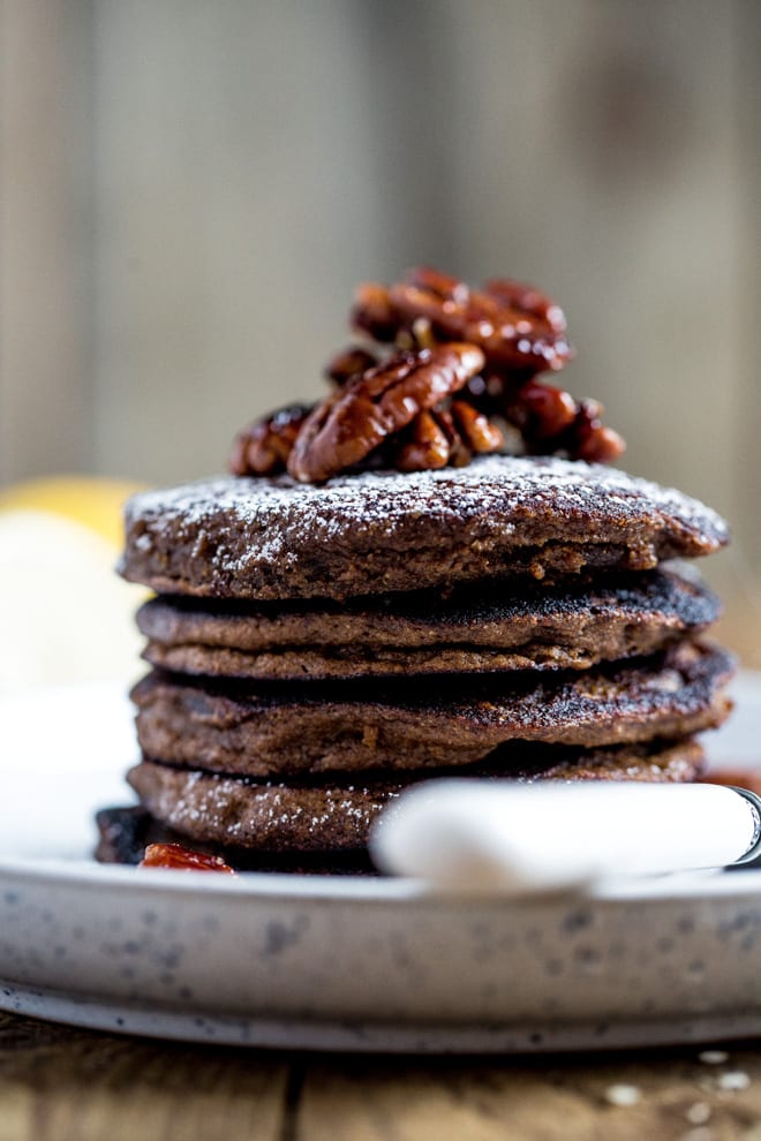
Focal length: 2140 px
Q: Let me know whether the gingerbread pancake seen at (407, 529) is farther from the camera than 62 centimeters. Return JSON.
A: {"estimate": false}
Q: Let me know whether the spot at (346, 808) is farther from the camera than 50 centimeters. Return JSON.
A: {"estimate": false}
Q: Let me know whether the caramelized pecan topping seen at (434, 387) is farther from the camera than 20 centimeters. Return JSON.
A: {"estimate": true}
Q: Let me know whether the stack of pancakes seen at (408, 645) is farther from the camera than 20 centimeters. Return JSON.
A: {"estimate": true}
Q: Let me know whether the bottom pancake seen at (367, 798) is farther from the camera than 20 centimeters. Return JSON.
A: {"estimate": true}
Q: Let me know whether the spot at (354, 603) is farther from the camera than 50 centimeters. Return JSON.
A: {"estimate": false}
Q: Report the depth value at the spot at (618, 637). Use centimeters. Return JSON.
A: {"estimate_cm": 35.2}
